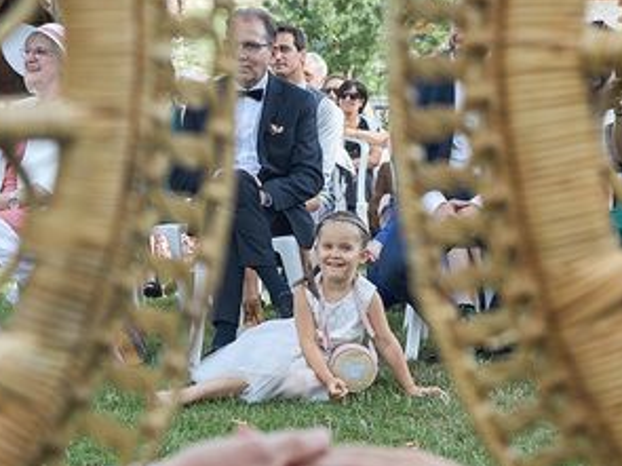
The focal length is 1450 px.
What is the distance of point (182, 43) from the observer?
123 cm

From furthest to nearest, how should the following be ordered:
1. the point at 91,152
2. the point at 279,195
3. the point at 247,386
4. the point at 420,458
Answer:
the point at 279,195, the point at 247,386, the point at 420,458, the point at 91,152

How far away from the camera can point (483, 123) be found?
1021 mm

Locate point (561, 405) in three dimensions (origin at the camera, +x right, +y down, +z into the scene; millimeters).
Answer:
(179, 123, 1021)

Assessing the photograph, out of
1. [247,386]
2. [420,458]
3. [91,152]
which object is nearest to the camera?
[91,152]

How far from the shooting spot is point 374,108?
45.0 feet

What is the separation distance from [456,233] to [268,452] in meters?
0.34

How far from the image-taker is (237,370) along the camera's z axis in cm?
589

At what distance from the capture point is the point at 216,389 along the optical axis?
19.0ft

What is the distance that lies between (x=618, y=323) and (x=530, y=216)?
97mm

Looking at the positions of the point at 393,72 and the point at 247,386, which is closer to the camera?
the point at 393,72

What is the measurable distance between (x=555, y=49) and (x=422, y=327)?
594cm

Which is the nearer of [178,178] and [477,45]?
[477,45]

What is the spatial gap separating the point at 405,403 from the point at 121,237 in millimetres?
4729

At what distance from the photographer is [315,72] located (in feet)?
31.9

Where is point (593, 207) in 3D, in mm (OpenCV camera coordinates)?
(196, -18, 1002)

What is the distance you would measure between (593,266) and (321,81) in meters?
9.28

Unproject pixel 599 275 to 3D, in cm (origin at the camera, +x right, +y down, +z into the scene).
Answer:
(20, 3, 99)

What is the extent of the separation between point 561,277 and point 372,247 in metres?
6.04

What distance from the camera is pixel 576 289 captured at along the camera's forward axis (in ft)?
3.26

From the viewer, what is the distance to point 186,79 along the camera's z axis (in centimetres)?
111

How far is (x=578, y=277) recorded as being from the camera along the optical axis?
3.27 feet

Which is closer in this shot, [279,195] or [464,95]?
[464,95]
